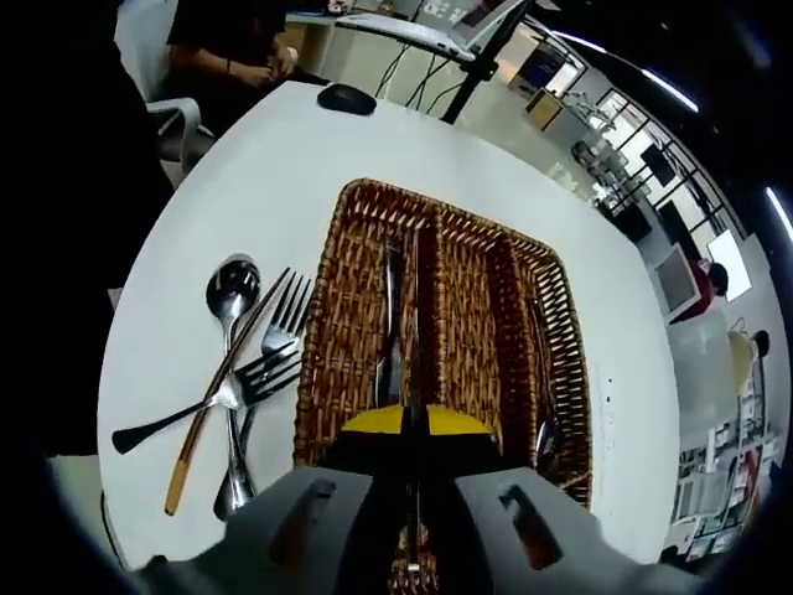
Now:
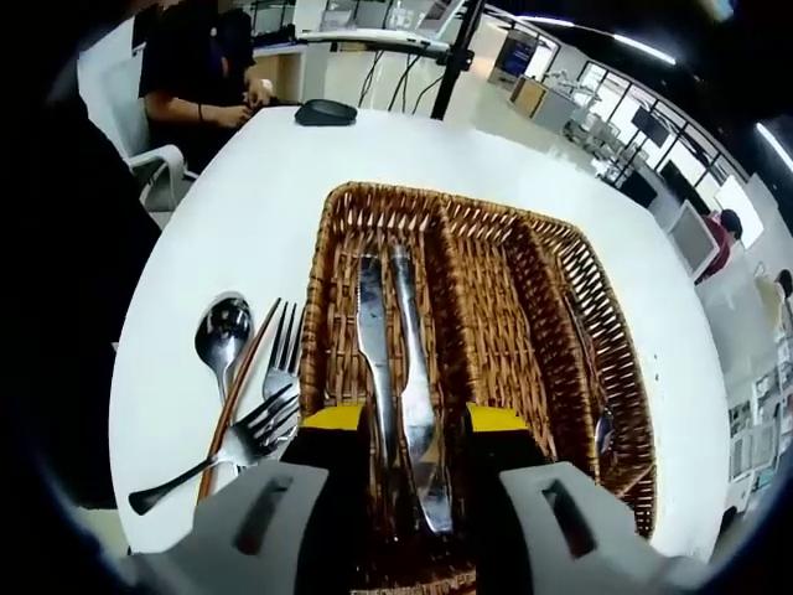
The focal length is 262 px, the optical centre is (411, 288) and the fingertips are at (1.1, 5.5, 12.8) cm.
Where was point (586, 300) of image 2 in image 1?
[551, 316]
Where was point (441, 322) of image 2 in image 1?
[422, 311]
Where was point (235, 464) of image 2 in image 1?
[228, 407]
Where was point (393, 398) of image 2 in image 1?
[371, 368]
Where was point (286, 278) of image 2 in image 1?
[295, 251]
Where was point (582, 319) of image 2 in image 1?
[545, 332]
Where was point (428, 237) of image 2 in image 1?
[421, 236]
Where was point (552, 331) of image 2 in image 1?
[514, 336]
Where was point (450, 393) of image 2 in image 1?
[420, 371]
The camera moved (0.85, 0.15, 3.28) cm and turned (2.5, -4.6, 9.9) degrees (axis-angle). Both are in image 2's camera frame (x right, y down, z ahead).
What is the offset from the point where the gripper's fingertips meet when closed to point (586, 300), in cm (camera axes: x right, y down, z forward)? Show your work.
Match in image 1: (551, 316)
Lens distortion: too large to triangulate
Depth by eye ≈ 22.7 cm
Right of the camera ≈ 18.1 cm
Down from the camera ≈ 1.2 cm
Offset = (right, down, depth) - fingertips = (18.1, 1.2, 22.7) - (1.1, 5.5, 12.8) = (17.0, -4.3, 9.9) cm
Would the fingertips close on that exact spot? no
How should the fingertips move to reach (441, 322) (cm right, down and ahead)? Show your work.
Match in image 1: (422, 311)
Lens distortion: small
Corrected for the turn = (422, 311) rotated by (-2.5, 4.6, -9.9) degrees = (448, 319)
Parallax in x = 448 - 441 = 7 px, too small to triangulate
Depth by eye ≈ 17.5 cm
Right of the camera = (x - centre x) × depth / focal length = (441 - 411) × 17.5 / 262 = 2.0 cm
Down from the camera = (y - centre y) × depth / focal length = (322 - 288) × 17.5 / 262 = 2.3 cm
Offset = (right, down, depth) - fingertips = (2.0, 2.3, 17.5) - (1.1, 5.5, 12.8) = (0.9, -3.2, 4.7) cm
Would the fingertips close on that exact spot? no
